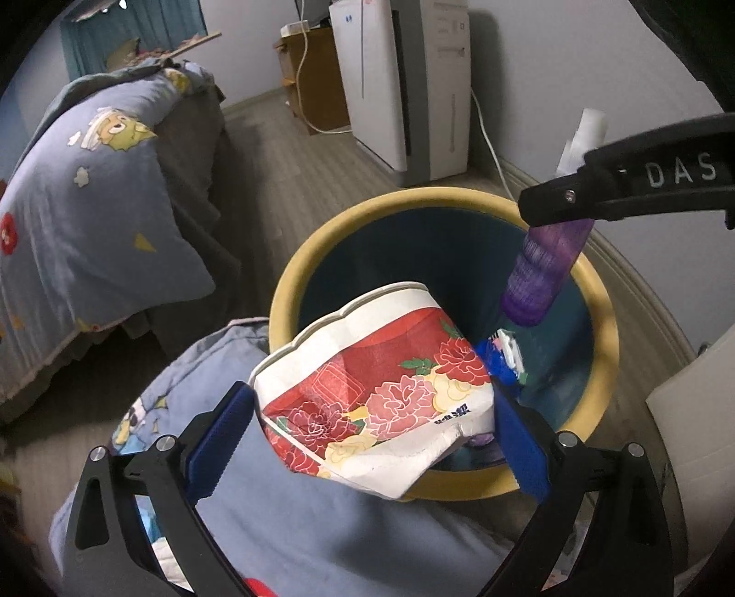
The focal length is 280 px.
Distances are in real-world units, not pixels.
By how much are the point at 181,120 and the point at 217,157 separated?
0.701 m

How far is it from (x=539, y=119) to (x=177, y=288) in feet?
2.586

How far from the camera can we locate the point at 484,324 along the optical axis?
35.4 cm

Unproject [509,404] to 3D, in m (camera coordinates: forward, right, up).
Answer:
(0.084, 0.048, -0.035)

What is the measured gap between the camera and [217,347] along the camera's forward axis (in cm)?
21.5

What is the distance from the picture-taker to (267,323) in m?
0.269

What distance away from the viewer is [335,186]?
776 millimetres

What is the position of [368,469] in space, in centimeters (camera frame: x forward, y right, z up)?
(8.2, 0.0, -5.5)

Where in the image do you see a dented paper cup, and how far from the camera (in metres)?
(381, 394), 0.099 metres

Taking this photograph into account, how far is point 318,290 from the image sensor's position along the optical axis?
0.230 meters

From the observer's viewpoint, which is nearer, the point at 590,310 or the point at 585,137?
the point at 585,137

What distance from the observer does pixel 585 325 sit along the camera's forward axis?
0.575 feet

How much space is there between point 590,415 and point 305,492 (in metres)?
0.179

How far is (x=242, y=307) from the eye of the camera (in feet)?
1.795

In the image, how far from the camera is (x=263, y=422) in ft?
0.327

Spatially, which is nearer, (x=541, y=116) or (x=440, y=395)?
(x=440, y=395)

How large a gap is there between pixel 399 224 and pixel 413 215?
17 mm

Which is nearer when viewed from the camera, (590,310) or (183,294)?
(590,310)
